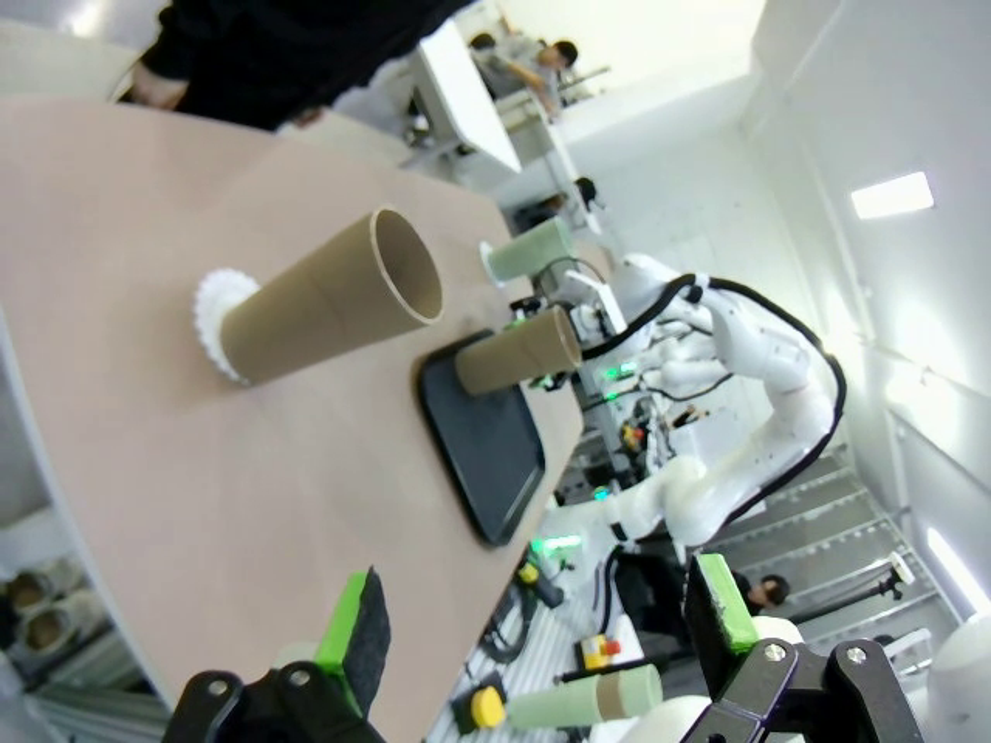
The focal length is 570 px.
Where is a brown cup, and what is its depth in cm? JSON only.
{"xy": [366, 287], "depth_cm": 33.7}
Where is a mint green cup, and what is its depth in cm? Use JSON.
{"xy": [545, 243], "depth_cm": 101.5}
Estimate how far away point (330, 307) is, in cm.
35.1
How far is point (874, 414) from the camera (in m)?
4.100
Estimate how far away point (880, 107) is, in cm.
251.2
